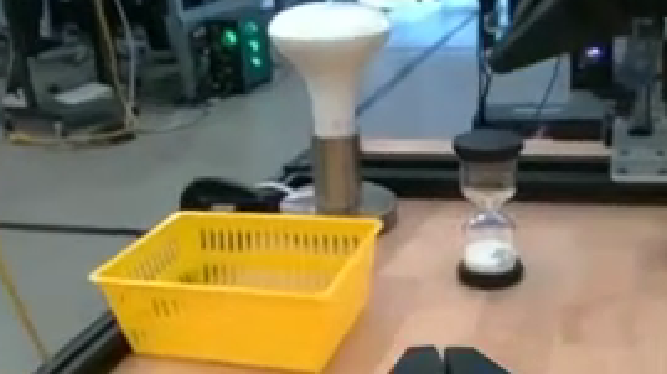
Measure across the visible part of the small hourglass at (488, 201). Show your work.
True span ≈ 10.6 cm
Edges: (488, 130), (488, 288)
Apparent span = 288 − 130 = 158 px
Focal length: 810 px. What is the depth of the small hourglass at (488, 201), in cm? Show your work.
Distance from the camera = focal length × true span / apparent span = 810 × 10.6 / 158 = 54.3 cm
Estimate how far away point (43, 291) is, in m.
2.45
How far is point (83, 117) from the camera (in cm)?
403.3
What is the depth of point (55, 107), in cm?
402.6
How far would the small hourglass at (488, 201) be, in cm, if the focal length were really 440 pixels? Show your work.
Distance from the camera = focal length × true span / apparent span = 440 × 10.6 / 158 = 29.5 cm
